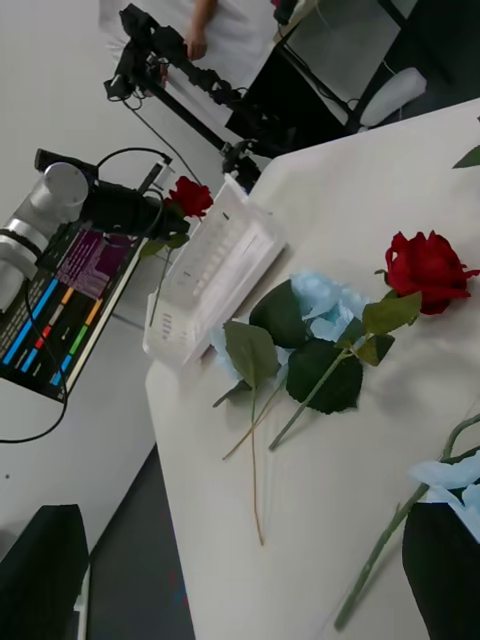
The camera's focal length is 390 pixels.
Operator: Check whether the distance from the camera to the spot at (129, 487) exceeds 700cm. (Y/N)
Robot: N
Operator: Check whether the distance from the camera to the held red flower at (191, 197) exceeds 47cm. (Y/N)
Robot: Y
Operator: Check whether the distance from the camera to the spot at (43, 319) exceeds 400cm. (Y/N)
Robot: N
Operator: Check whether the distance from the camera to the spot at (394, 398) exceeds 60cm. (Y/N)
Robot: N
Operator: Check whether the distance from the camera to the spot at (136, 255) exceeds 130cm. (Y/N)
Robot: Y
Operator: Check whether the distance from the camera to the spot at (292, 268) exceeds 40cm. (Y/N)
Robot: Y
